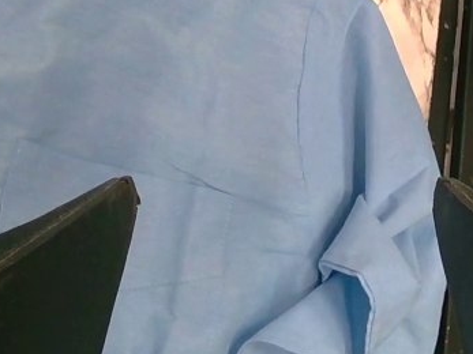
Q1. Follow the gripper's pointing line: does it get within 5 centimetres of the garment at [87, 15]?
A1. No.

Q2. What is the forward (approach-axis) distance from the jaw tips to the garment at [87, 15] in centimeters?
A2. 14.2 centimetres.

